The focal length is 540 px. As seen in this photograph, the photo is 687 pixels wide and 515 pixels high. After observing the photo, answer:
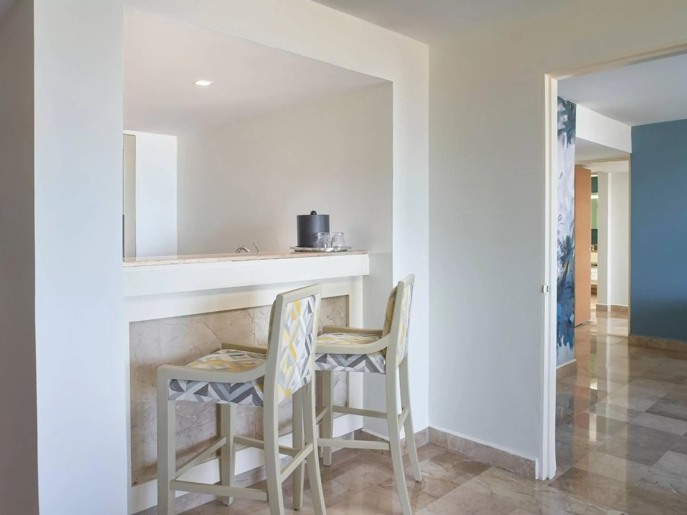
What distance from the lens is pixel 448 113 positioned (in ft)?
10.3

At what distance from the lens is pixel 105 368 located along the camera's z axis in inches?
78.4

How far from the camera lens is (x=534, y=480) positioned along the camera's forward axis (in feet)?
9.14

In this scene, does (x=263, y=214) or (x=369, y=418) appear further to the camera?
(x=263, y=214)

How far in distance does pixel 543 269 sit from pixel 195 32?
198 centimetres

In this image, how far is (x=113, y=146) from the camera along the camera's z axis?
6.51ft

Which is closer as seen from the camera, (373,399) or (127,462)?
(127,462)

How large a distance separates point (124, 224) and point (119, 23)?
10.1ft

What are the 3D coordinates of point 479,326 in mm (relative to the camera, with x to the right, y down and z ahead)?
(755, 386, 3045)

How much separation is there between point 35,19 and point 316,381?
7.09 feet

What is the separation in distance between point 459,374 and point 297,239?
127 centimetres

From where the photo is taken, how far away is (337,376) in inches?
124

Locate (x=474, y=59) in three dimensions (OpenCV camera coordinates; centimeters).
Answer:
(72, -109, 302)

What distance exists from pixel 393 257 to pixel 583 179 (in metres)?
4.85

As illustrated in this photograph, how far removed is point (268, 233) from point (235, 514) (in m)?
2.05

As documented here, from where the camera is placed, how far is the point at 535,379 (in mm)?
2812

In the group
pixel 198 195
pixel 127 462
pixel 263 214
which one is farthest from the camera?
pixel 198 195

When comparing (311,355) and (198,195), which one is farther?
(198,195)

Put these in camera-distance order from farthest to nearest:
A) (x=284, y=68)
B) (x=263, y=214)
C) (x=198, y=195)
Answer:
(x=198, y=195)
(x=263, y=214)
(x=284, y=68)

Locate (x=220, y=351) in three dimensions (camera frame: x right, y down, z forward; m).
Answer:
(-0.54, 0.41, 2.35)

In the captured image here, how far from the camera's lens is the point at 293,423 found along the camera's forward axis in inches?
101

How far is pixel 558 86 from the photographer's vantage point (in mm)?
4305

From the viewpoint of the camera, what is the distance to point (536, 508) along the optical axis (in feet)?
8.22
